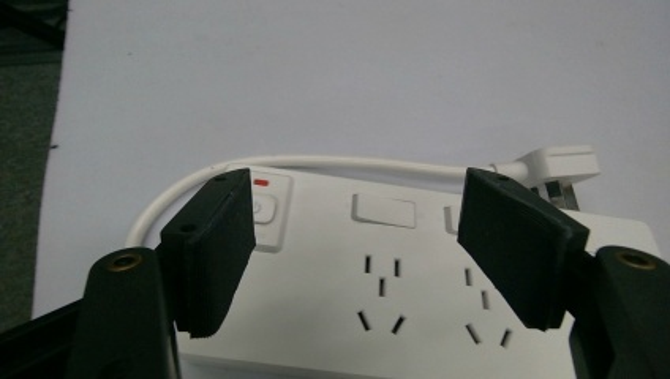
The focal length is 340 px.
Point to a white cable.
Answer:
(316, 163)

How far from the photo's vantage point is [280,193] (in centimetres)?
15.8

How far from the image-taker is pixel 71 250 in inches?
6.35

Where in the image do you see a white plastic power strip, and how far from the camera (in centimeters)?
[411,291], 14.3 centimeters

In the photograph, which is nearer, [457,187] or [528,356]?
[528,356]

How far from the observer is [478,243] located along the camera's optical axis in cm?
9.7

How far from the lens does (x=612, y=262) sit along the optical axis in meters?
0.07

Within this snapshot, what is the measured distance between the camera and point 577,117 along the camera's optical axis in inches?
9.60

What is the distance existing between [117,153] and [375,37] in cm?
19.6

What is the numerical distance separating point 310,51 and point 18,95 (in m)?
1.20

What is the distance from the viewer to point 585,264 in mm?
71

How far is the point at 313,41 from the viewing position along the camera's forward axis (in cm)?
25.6

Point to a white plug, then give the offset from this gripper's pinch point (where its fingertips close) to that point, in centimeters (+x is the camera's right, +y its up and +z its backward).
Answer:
(560,161), offset (10.7, 2.2, -6.2)

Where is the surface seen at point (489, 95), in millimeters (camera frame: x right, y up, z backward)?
(111, 68, -246)

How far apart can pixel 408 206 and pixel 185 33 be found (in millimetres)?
204

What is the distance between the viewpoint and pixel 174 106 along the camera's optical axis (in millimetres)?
212

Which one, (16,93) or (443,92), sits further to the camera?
(16,93)

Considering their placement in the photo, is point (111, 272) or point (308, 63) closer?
point (111, 272)

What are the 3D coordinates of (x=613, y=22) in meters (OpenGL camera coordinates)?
(0.254, 0.153, -0.311)

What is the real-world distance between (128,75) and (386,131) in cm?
17.1
